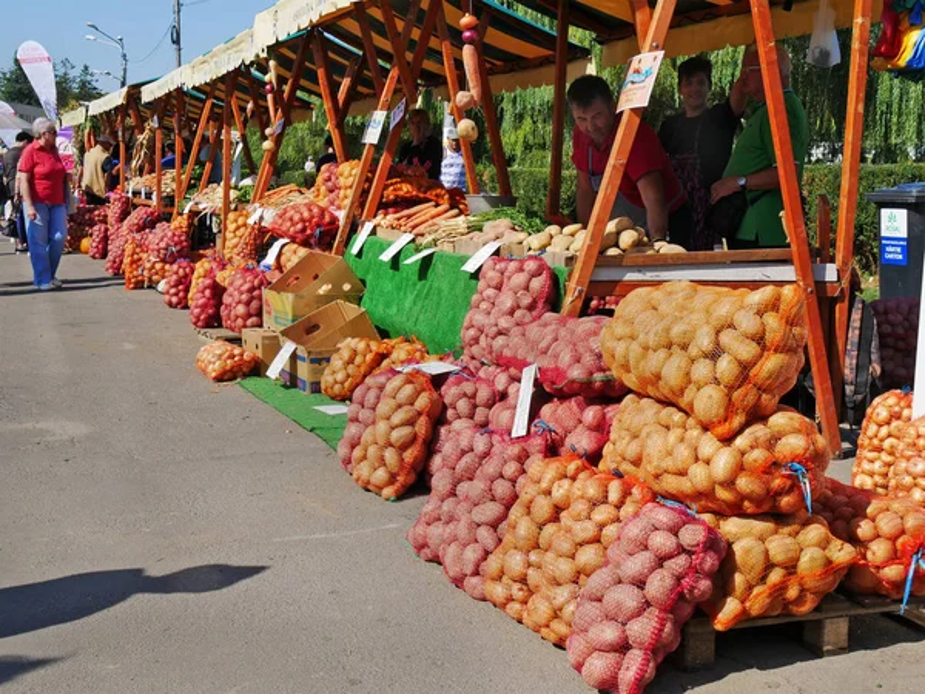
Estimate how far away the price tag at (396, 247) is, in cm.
846.1
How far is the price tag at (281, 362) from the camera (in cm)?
825.8
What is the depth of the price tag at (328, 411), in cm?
754.3
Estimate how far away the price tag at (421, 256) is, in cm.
798.4
